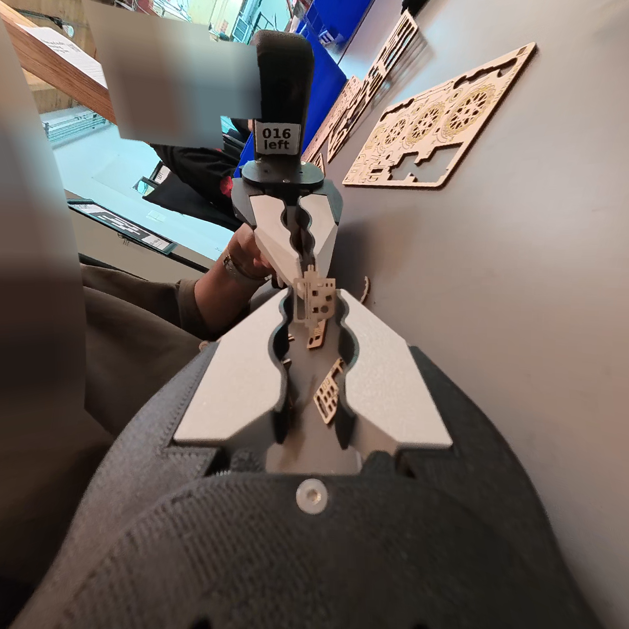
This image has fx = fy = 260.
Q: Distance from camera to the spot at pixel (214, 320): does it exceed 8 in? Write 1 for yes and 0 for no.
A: 1
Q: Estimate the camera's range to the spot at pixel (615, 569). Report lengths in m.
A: 0.068 m
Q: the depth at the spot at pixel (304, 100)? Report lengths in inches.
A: 8.1 in
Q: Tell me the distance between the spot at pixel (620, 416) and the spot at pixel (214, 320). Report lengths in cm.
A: 44.1 cm
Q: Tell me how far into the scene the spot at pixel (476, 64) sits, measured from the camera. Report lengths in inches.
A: 7.7 in
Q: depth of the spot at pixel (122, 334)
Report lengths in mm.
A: 356 mm
